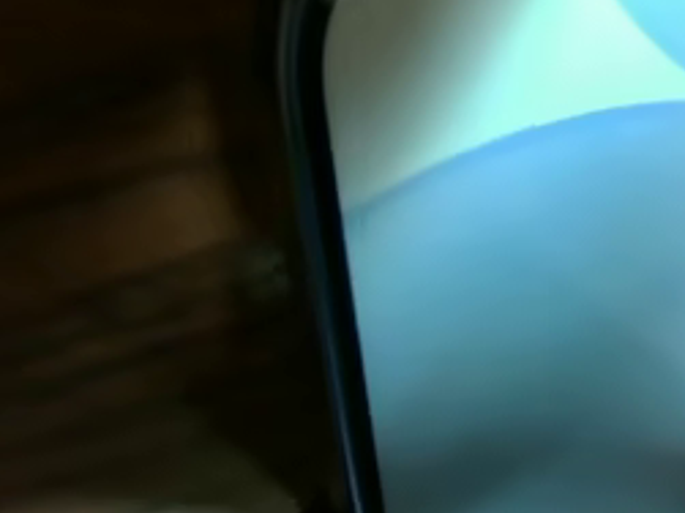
Let me know the depth of pixel (110, 225). Give it in millimeters. -> approximately 80 millimeters
Find the depth of pixel (156, 20). Give it in millimeters. -> approximately 71 millimeters
What distance separates pixel (407, 467) from the camera, in millimeters? -> approximately 80 millimeters
